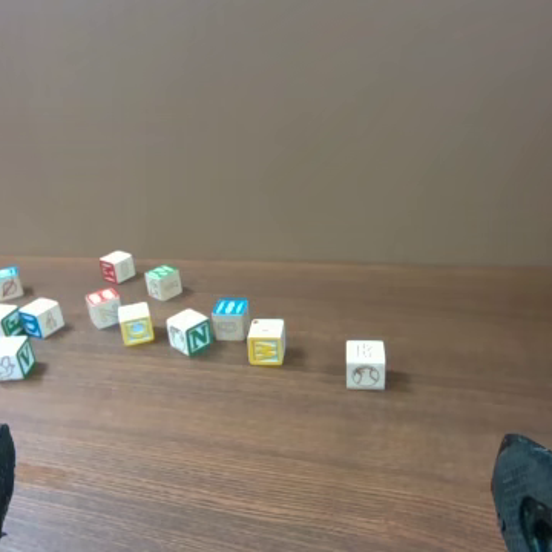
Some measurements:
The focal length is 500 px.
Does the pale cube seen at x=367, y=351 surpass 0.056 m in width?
nope
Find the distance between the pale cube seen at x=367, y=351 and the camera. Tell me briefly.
Estimated at 0.398 m.
